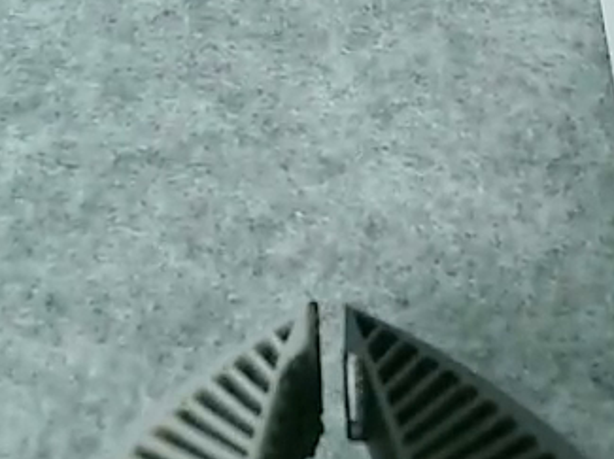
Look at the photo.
Q1. Depth of the spot at pixel [433, 176] minus depth of the spot at pixel [363, 325]?
A) 0.6 cm
B) 4.7 cm
C) 2.3 cm
D) 1.2 cm
A1. B

Q2. From where this photo was taken, how far away is the spot at pixel [482, 284]?
A) 8.9 cm
B) 16.4 cm
A2. B

Q3. How far away from the viewer does the spot at pixel [227, 51] sit?
A) 4.6 cm
B) 34.3 cm
C) 8.9 cm
D) 17.5 cm
A3. D

Q4. How long would a straight line from the spot at pixel [44, 65] to the spot at pixel [225, 235] be?
A) 2.3 cm
B) 3.4 cm
C) 5.0 cm
D) 7.4 cm
A4. C

Q5. Less than 10 cm from the camera: is that where the spot at pixel [44, 65] is?
A) Yes
B) No
A5. B

Q6. What's the length of the vector from the spot at pixel [482, 284] to the spot at pixel [363, 325]?
A) 3.5 cm
B) 2.4 cm
C) 5.0 cm
A6. C

Q7. How far does the camera sit from the spot at pixel [87, 99]?
A) 33.5 cm
B) 17.3 cm
A7. B

